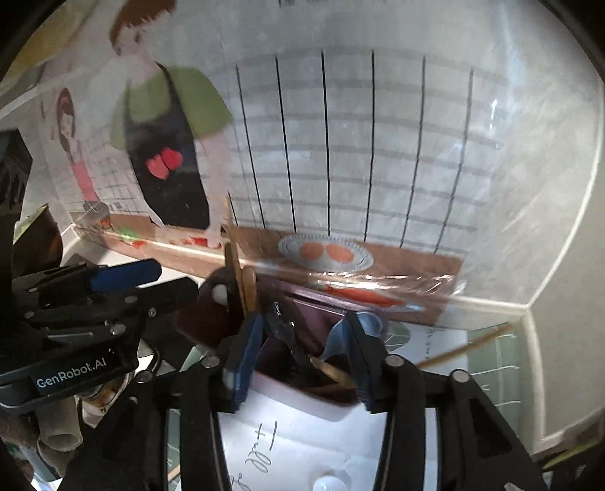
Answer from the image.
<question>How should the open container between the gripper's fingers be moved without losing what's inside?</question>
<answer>Keep it upright and move slowly</answer>
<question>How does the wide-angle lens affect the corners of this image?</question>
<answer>They are darkened and cut off</answer>
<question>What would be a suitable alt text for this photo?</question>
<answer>A robotic gripper reaches toward a container of utensils in front of an illustrated kitchen backdrop.</answer>
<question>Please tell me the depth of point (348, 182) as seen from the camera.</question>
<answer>From the viewpoint of this photo, point (348, 182) is 20.9cm away.</answer>
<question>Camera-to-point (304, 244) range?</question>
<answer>Measured from the camera, point (304, 244) is 27.9cm away.</answer>
